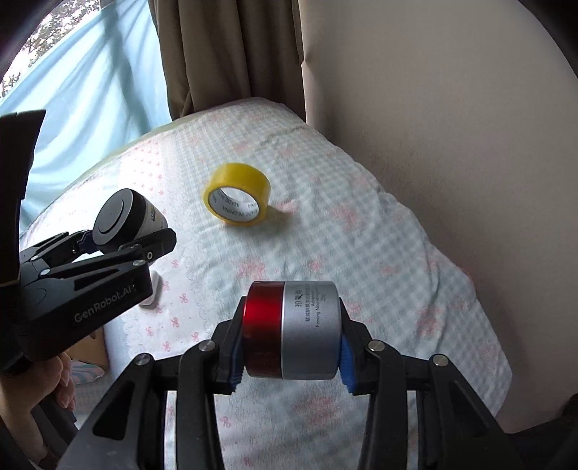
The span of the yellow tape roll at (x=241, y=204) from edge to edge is 0.09m.
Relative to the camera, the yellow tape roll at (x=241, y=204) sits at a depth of 0.35m.
